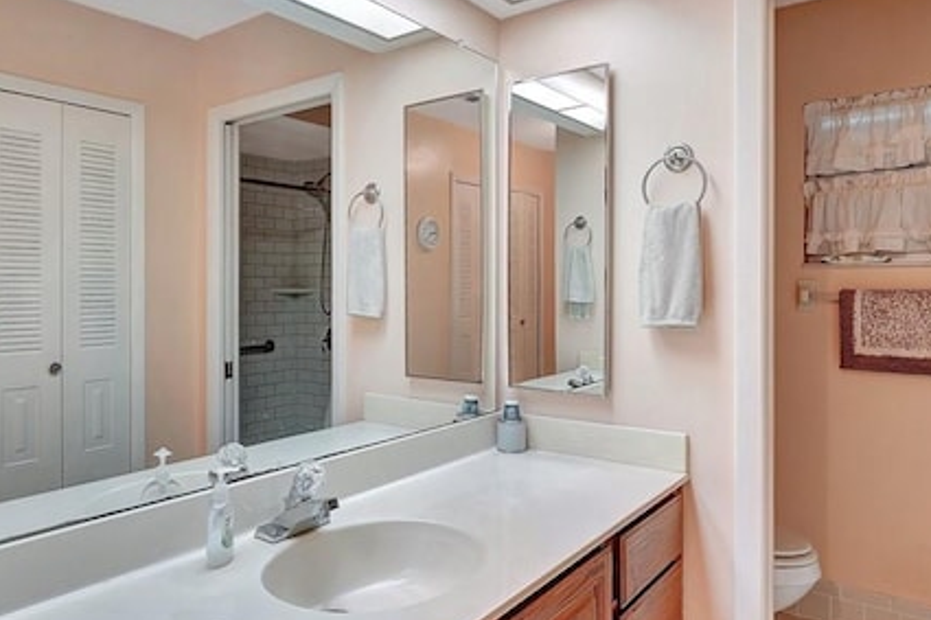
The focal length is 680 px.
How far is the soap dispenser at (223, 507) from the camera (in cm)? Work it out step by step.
Opposite edges: (230, 443), (214, 569)
Physical span ≈ 22.7 cm
Span in pixels = √((230 - 214)² + (569 - 443)²) = 127 px
Distance = focal length × physical span / span in pixels = 680 × 22.7 / 127 = 121.5 cm
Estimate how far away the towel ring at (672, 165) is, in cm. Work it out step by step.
Opposite edges: (640, 182), (709, 182)
Physical span ≈ 18.2 cm
Span in pixels = 709 - 640 = 69 px
Distance = focal length × physical span / span in pixels = 680 × 18.2 / 69 = 179.4 cm
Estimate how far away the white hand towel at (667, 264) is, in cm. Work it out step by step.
Opposite edges: (671, 204), (671, 327)
Physical span ≈ 32.1 cm
Span in pixels = 327 - 204 = 123 px
Distance = focal length × physical span / span in pixels = 680 × 32.1 / 123 = 177.5 cm
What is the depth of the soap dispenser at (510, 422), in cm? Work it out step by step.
Opposite edges: (512, 398), (512, 453)
Physical span ≈ 16.8 cm
Span in pixels = 453 - 398 = 55 px
Distance = focal length × physical span / span in pixels = 680 × 16.8 / 55 = 207.7 cm
